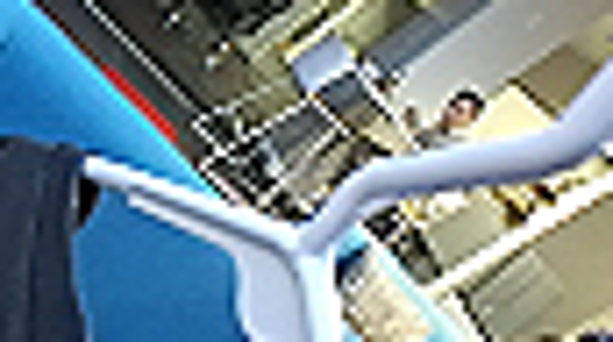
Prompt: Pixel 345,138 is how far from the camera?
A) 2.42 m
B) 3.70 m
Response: B)

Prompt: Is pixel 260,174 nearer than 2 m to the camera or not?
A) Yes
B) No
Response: B)

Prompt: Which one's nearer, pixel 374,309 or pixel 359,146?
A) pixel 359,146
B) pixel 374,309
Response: B)

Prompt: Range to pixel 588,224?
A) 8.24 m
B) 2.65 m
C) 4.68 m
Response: C)

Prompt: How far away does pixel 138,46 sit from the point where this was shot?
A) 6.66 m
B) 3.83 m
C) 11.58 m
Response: B)

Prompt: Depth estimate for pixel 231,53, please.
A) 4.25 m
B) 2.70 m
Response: A)

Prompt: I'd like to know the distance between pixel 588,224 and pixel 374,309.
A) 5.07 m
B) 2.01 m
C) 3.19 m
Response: C)

